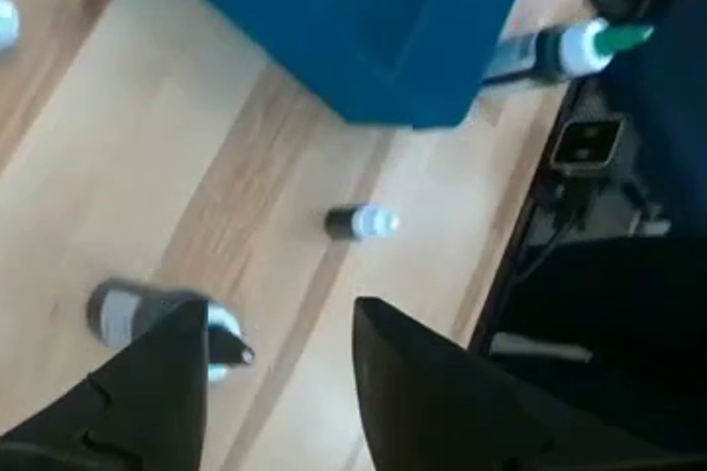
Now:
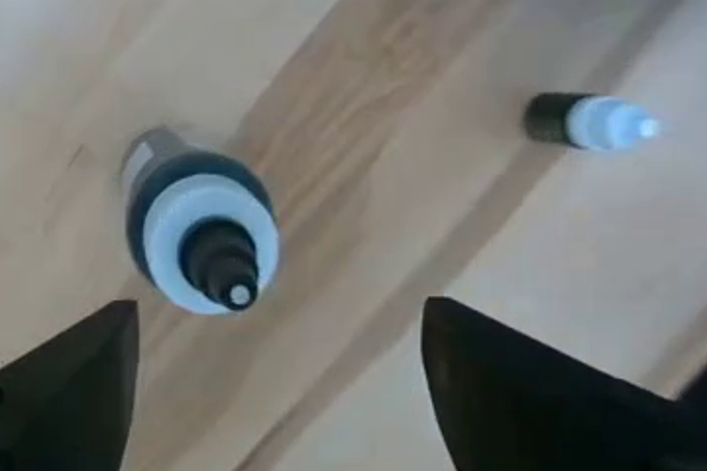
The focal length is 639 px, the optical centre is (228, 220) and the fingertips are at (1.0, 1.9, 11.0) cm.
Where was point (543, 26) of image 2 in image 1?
[320, 169]
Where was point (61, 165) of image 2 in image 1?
[43, 321]
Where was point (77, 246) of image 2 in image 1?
[60, 380]
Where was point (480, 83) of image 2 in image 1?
[295, 209]
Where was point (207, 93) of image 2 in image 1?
[133, 249]
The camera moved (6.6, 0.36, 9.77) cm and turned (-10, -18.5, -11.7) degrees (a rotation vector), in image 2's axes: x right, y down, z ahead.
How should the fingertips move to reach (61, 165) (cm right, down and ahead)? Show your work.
Same point in image 1: (43, 321)
Lens distortion: small
With the camera's turn undone = (43, 321) rotated by (10, 18.5, 11.7) degrees = (250, 190)
Shift in x = 250 - 61 = 189 px
Pixels from centre = 250 - 228 = 22 px
Depth = (focal length · move right - pixels from centre · move ahead) / shift = (639 · 6.6 - 22 · 9.77) / 189 = (4217.4 - 214.94) / 189 = 4002.46 / 189 = 21.2 cm
Right of the camera = (x - centre x) · depth / focal length = (61 - 228) · 21.2 / 639 = -5.5 cm
Down from the camera = (y - centre y) · depth / focal length = (165 - 220) · 21.2 / 639 = -1.8 cm
From the fingertips = (right, down, depth) - fingertips = (-5.5, -1.8, 21.2) - (1.0, 1.9, 11.0) = (-6.5, -3.7, 10.2) cm
Would the fingertips close on that exact spot? no
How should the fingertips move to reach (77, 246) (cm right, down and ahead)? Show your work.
Same point in image 1: (60, 380)
Lens distortion: small
With the camera's turn undone = (60, 380) rotated by (10, 18.5, 11.7) degrees = (255, 247)
Shift in x = 255 - 77 = 178 px
Pixels from centre = 255 - 228 = 27 px
Depth = (focal length · move right - pixels from centre · move ahead) / shift = (639 · 6.6 - 27 · 9.77) / 178 = (4217.4 - 263.79) / 178 = 3953.61 / 178 = 22.2 cm
Right of the camera = (x - centre x) · depth / focal length = (77 - 228) · 22.2 / 639 = -5.2 cm
Down from the camera = (y - centre y) · depth / focal length = (246 - 220) · 22.2 / 639 = 0.9 cm
From the fingertips = (right, down, depth) - fingertips = (-5.2, 0.9, 22.2) - (1.0, 1.9, 11.0) = (-6.2, -1.0, 11.2) cm
Would the fingertips close on that exact spot? no
